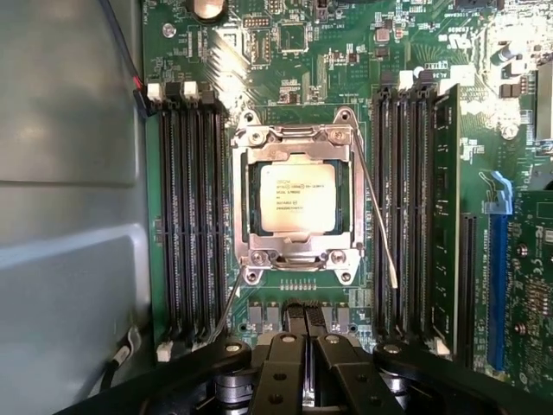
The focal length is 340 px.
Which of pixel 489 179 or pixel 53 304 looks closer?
pixel 53 304

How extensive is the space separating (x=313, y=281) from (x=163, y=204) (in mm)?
100

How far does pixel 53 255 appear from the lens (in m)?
0.131

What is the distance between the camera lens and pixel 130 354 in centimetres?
18.7

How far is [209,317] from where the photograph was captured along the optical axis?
0.205 metres

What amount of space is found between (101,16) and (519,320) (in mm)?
260

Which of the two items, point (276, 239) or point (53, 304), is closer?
point (53, 304)

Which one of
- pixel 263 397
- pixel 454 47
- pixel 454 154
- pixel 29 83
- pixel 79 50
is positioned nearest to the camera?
pixel 263 397

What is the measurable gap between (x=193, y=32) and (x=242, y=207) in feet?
0.353

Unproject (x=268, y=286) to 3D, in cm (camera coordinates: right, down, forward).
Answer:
(-0.5, 4.5, 20.6)

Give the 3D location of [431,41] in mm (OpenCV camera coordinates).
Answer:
(89, -97, 192)

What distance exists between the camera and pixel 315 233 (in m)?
0.195

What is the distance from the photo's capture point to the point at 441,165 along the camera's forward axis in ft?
0.593

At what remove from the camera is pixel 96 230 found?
159 millimetres

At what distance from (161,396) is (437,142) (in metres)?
0.176

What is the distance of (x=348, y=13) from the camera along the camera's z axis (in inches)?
7.63

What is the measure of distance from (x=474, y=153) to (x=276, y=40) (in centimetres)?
13.3

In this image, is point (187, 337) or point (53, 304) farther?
point (187, 337)

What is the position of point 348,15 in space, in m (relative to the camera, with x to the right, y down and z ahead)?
(0.042, -0.113, 0.194)

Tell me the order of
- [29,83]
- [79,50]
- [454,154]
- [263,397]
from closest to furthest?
[263,397]
[29,83]
[79,50]
[454,154]

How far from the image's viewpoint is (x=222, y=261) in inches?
7.99

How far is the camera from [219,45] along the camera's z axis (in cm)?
19.9

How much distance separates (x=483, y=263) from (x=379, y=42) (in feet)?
0.467
